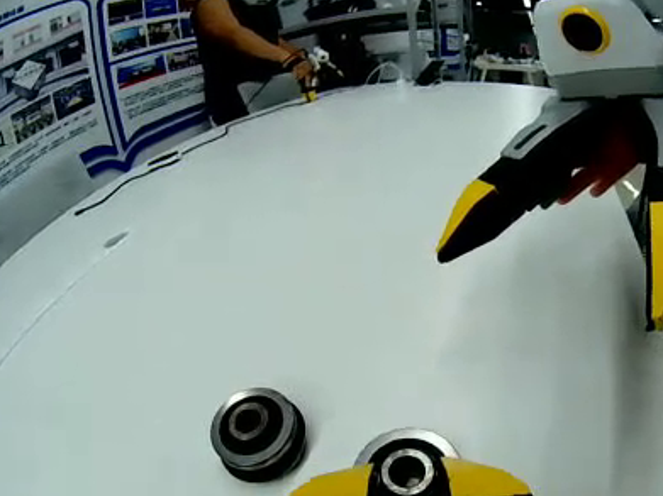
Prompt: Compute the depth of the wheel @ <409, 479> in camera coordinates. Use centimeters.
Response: 11.1

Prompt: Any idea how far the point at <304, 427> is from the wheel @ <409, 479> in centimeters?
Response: 5.6

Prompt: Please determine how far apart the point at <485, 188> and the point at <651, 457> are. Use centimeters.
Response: 16.0

